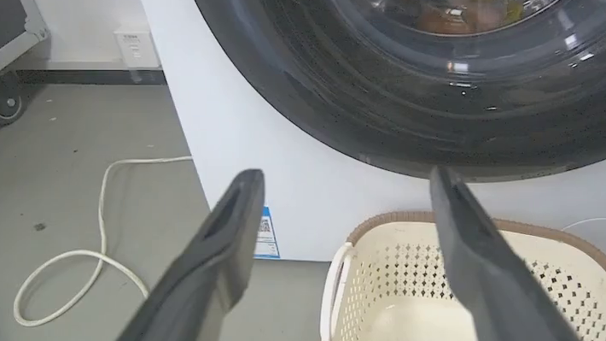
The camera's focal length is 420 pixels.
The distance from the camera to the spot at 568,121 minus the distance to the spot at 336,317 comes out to -3.0 inches.
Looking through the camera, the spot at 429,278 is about 21.7 inches away.
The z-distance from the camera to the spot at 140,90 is 44.5 inches.
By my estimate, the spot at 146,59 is 42.1 inches from the camera.
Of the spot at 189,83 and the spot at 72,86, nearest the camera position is the spot at 189,83.
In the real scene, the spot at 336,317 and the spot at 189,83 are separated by 11.2 inches, point to point.
